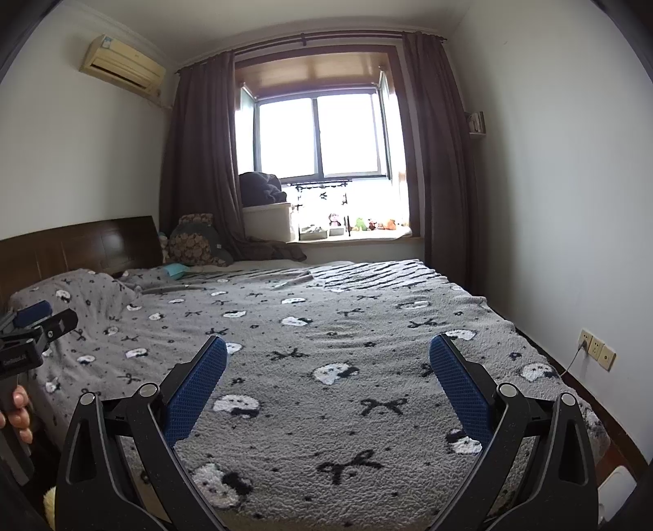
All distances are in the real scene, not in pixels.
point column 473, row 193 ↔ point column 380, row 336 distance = 1.49 metres.
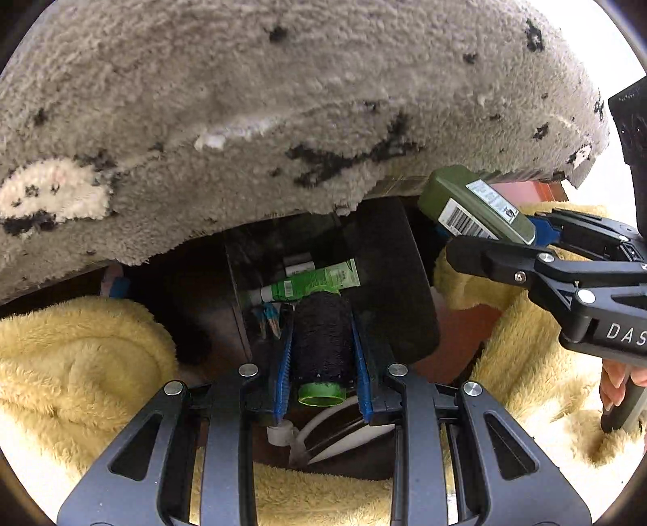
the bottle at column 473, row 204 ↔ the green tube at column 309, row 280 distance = 0.33 metres.
